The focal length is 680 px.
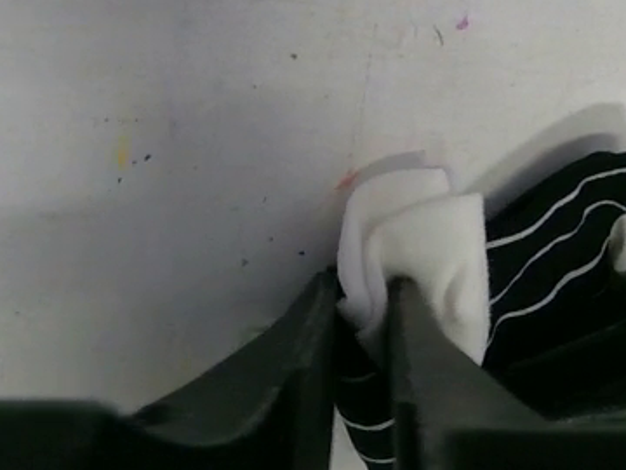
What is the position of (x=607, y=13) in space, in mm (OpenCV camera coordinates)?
(75, -56, 163)

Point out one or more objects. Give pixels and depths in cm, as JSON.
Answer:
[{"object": "striped sock", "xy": [571, 244], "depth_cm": 17.6}]

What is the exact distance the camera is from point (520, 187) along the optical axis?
16.6 cm

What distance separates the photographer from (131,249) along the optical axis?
0.13 metres

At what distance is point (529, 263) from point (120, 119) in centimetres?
10.8

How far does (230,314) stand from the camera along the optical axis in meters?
0.15

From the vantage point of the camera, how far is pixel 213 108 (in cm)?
12.3

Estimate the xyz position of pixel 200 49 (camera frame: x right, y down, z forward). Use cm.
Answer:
(-1.9, -3.2, 11.8)

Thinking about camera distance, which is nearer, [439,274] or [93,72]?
[93,72]

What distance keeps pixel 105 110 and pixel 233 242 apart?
0.04 metres

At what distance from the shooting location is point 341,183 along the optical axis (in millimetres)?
145

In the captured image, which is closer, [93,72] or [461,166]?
[93,72]

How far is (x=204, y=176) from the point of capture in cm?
12.9

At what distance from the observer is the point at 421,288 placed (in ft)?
0.47

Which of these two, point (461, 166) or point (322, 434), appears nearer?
point (322, 434)

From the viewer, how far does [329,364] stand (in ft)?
0.40

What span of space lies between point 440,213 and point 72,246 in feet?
0.24
